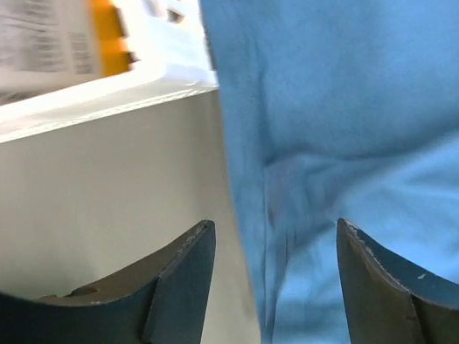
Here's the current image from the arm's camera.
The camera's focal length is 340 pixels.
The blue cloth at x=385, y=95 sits 9.6 centimeters from the gripper's fingertips.
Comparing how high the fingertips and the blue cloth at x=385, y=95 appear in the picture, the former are lower.
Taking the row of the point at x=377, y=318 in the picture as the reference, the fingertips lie above it.
